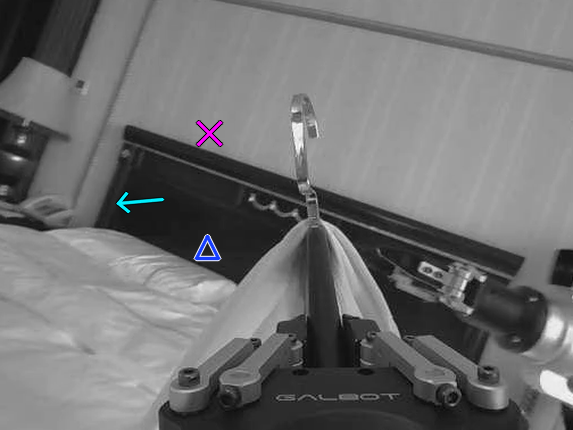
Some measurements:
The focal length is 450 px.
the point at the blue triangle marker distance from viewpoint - 2.10 meters.
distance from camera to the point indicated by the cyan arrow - 2.32 meters.
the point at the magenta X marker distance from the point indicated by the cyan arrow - 0.59 meters.
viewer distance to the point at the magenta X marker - 2.24 meters.
